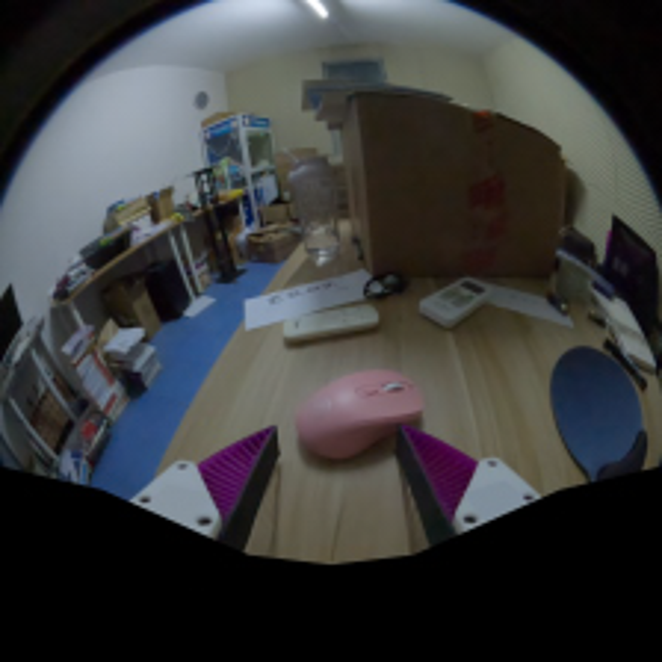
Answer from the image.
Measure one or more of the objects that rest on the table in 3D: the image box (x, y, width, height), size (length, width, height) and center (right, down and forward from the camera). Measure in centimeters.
- pink computer mouse: [296, 369, 127, 89], [10.2, 5.8, 3.8], [2.3, 6.8, 20.2] cm

